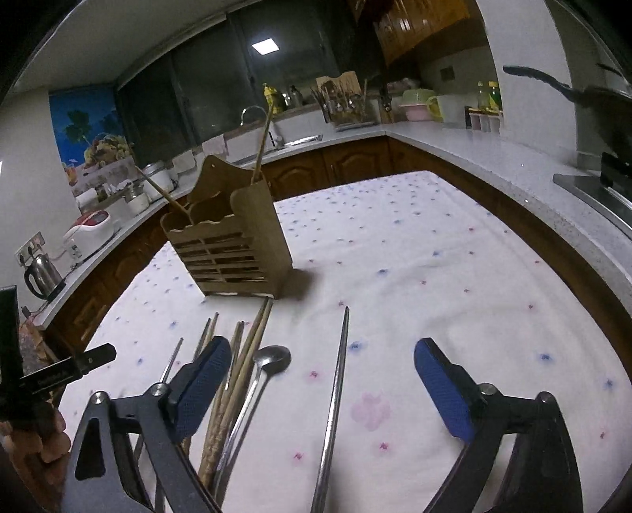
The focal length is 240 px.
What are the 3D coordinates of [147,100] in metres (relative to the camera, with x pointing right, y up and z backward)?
(-1.652, 1.621, -1.417)

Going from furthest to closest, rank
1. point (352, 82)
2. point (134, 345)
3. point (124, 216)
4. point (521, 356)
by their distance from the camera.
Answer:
point (124, 216)
point (352, 82)
point (134, 345)
point (521, 356)

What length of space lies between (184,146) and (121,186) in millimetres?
673

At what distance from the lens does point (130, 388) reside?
0.710 feet

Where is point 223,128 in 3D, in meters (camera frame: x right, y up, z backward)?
(-0.812, 1.194, -1.659)

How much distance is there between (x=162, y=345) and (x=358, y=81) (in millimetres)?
1965

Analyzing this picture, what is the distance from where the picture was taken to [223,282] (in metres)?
0.310

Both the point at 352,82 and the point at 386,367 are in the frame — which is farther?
the point at 352,82

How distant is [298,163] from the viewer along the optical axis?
3.959 feet

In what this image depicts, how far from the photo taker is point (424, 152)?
66.5 centimetres

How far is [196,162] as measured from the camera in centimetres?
167.4

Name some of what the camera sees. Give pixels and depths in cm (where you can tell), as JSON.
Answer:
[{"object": "white kitchen counter", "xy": [493, 158], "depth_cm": 39.6}, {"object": "wooden utensil holder", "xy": [233, 240], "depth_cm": 25.6}, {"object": "kettle", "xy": [41, 274]}, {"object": "rice cooker", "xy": [91, 225]}, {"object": "spoon", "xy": [268, 362], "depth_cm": 21.6}]

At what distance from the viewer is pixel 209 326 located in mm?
285

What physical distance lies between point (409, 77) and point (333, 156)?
1.083m

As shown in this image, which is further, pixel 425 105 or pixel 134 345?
pixel 425 105

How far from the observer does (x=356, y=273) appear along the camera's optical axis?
292 millimetres

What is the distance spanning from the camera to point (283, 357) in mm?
216

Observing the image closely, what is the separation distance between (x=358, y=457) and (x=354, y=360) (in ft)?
0.283
